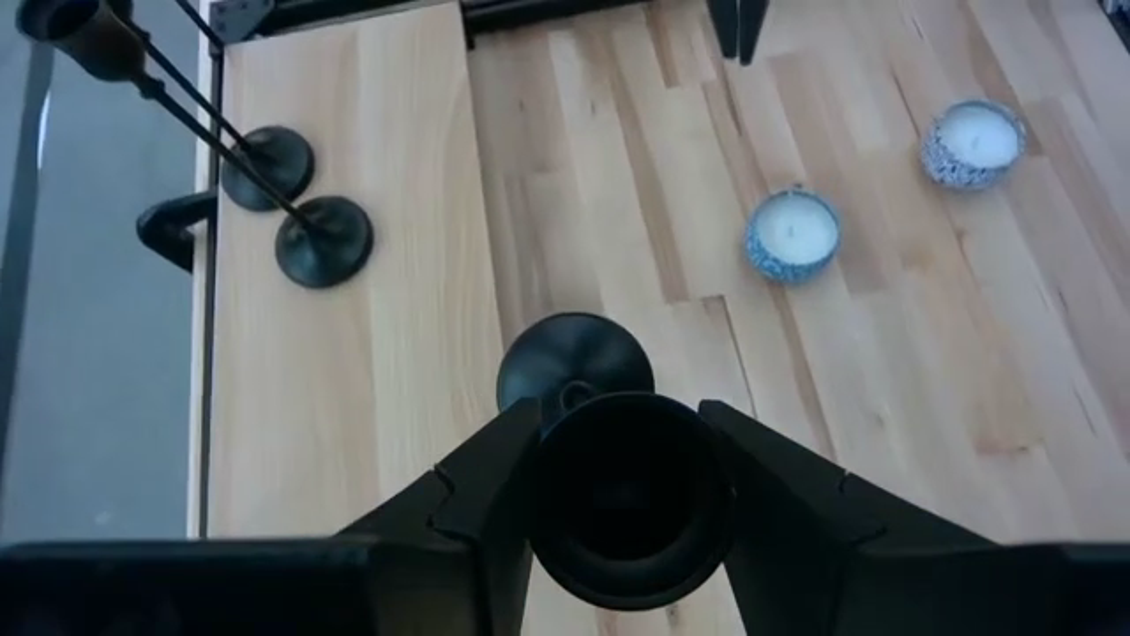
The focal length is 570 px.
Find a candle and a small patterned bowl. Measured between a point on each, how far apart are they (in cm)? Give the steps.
Candle: at (795, 223), depth ≈ 39.7 cm
Small patterned bowl: at (790, 272), depth ≈ 39.4 cm
Difference in the image plane ≈ 3.5 cm
Depth difference = 39.7 - 39.4 = 0.3 cm
Straight-line distance = sqrt(difference in the image plane^2 + depth difference^2) = sqrt(3.5^2 + 0.3^2) = 3.5 cm
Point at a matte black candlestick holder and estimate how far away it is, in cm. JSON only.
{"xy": [323, 246], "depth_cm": 38.4}
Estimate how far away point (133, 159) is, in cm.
153.9
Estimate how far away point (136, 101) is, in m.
1.60
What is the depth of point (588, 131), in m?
0.47
